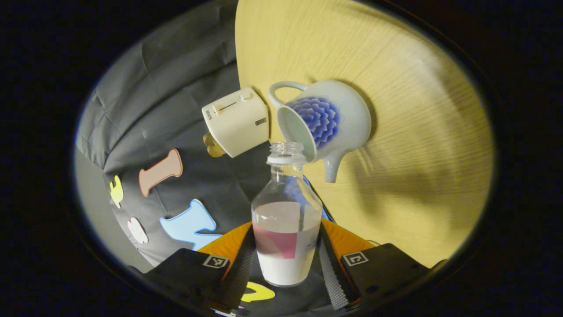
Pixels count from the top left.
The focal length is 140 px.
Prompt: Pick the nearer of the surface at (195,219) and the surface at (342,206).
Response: The surface at (342,206).

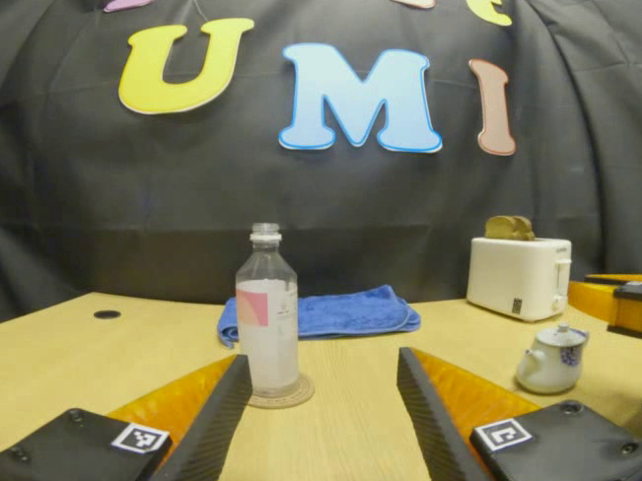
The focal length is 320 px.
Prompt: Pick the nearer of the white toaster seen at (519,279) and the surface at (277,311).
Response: The surface at (277,311).

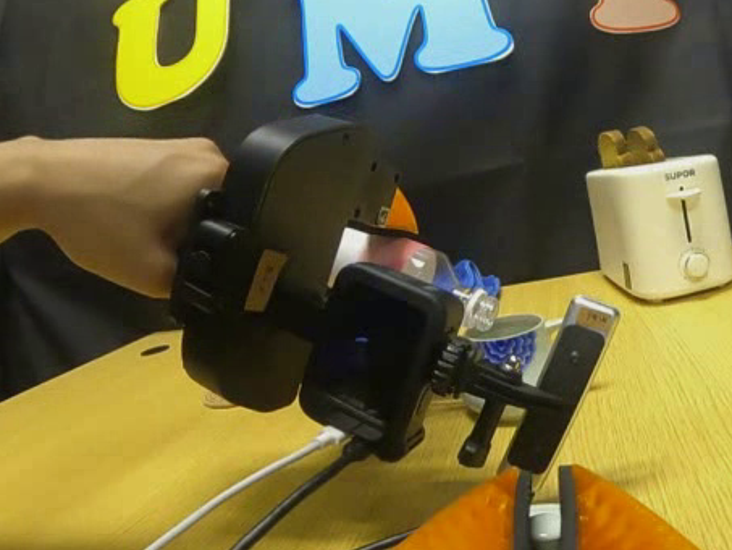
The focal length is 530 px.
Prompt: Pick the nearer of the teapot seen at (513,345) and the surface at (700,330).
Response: The teapot seen at (513,345).

